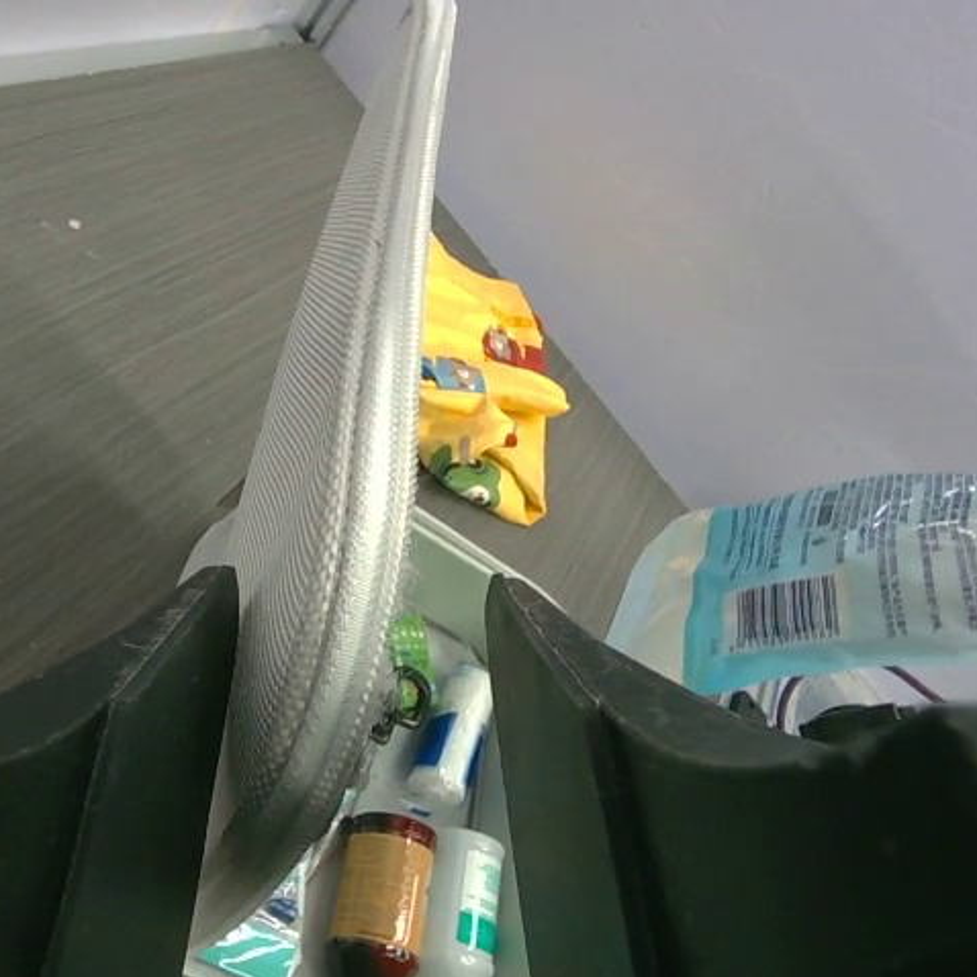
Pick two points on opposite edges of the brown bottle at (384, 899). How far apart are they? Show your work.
Physical span ≈ 4.1 cm
Opposite edges: (338, 893), (423, 904)
Apparent span = √((423 − 338)² + (904 − 893)²) = 86 px
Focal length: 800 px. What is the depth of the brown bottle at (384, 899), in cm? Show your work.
Distance = focal length × physical span ÷ apparent span = 800 × 4.1 ÷ 86 = 38.1 cm
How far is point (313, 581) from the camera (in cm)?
11.5
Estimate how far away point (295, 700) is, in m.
0.11
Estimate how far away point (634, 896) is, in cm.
6.6
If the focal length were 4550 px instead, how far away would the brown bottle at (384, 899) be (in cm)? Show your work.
Distance = focal length × physical span ÷ apparent span = 4550 × 4.1 ÷ 86 = 216.9 cm
